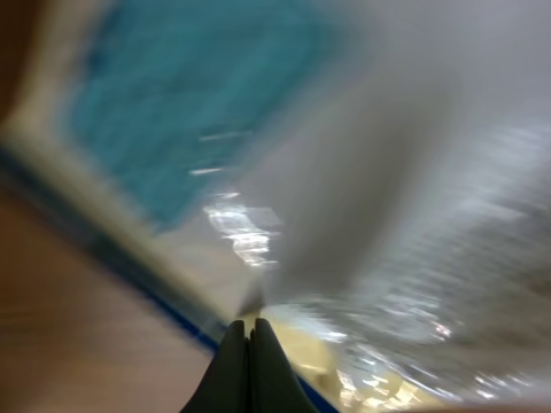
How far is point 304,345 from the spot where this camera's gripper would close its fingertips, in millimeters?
38

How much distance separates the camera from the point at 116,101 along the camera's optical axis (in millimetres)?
94

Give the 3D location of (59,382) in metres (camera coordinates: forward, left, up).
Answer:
(0.202, 0.122, -0.100)

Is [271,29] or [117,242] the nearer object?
[271,29]

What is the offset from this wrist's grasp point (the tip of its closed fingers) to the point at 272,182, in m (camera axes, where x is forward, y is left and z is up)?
(0.000, -0.006, 0.040)

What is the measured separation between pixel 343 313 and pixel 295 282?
1.8 cm

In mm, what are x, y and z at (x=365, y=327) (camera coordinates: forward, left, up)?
(115, -27, -37)

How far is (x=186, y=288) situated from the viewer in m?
0.127

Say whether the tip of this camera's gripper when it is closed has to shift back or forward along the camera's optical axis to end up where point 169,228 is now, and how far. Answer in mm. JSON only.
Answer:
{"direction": "forward", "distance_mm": 19}

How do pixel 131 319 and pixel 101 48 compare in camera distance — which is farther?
pixel 131 319

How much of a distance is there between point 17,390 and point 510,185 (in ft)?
0.932

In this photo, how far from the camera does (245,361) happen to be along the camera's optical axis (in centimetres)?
7.1

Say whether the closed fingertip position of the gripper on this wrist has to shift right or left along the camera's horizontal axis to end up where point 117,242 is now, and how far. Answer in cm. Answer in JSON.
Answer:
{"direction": "left", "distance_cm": 4.7}

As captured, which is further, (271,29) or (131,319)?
(131,319)

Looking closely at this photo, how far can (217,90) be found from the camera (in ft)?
0.281

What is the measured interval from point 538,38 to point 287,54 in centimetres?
4.4

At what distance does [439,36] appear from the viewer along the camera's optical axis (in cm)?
6.9

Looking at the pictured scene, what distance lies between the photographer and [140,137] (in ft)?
0.322

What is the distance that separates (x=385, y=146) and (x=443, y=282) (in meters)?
0.042

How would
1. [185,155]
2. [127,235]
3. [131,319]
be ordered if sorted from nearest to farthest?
[185,155] → [127,235] → [131,319]

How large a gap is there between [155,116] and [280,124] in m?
0.033

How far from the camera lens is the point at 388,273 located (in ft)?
0.335

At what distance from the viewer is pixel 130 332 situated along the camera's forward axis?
15.2 centimetres

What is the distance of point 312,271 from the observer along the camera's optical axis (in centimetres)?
10.8

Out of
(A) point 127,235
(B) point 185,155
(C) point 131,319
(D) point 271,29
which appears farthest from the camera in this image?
(C) point 131,319

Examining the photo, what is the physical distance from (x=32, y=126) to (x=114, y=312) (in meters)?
0.079

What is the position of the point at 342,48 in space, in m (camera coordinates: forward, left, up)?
(0.074, -0.013, 0.031)
